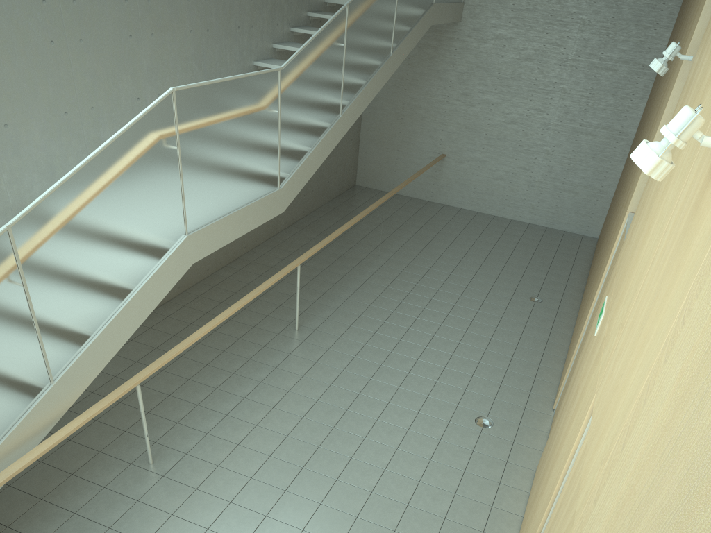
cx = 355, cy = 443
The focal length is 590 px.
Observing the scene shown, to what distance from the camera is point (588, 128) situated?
31.6 ft

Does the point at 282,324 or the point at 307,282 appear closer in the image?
the point at 282,324

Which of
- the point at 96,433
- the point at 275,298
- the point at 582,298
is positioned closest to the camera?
the point at 96,433

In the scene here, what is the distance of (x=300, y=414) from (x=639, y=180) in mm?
3493

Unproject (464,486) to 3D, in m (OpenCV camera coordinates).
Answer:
(0.95, 0.38, 5.13)

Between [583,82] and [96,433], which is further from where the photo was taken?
[583,82]

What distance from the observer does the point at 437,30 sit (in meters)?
9.67

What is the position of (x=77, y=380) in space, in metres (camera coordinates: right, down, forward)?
(-1.90, -0.43, 4.02)

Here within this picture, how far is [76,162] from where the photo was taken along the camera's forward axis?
5.35m

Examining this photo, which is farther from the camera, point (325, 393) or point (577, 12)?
point (577, 12)

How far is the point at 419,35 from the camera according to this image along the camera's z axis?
797 centimetres

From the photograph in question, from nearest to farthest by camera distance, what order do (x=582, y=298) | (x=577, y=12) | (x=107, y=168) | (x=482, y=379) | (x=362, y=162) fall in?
(x=107, y=168) → (x=482, y=379) → (x=582, y=298) → (x=577, y=12) → (x=362, y=162)

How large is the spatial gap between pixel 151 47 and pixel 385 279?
386 cm

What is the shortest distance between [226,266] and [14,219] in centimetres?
511

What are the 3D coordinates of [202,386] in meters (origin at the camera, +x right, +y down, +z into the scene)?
(-1.54, -0.56, 5.92)

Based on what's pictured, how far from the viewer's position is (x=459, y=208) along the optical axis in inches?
437

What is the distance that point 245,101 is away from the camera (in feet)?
15.9

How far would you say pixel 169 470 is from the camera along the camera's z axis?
4946mm

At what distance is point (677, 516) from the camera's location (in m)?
0.93

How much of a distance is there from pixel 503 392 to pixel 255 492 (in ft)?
9.82

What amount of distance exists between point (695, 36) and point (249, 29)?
5133mm

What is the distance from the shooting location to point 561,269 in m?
9.20

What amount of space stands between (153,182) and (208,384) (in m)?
2.21
